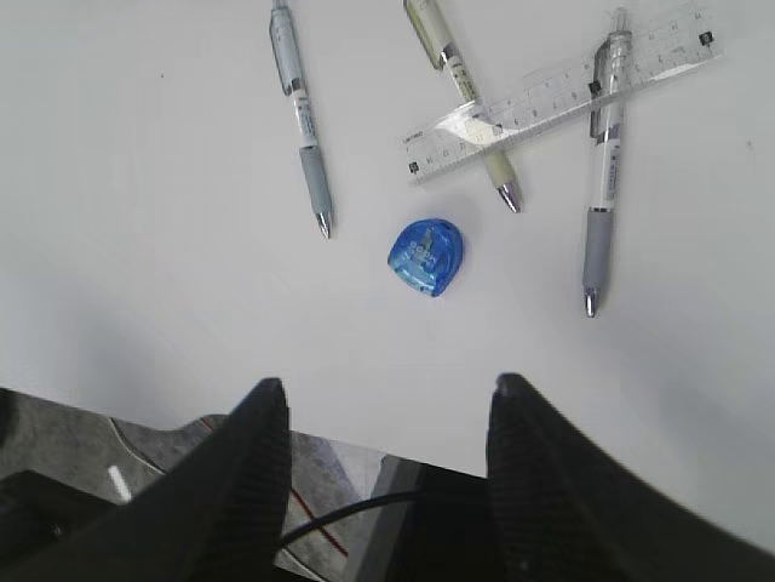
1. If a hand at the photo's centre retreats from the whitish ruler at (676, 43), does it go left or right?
Left
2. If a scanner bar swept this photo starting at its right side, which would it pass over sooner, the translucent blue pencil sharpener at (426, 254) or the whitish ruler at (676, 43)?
The whitish ruler
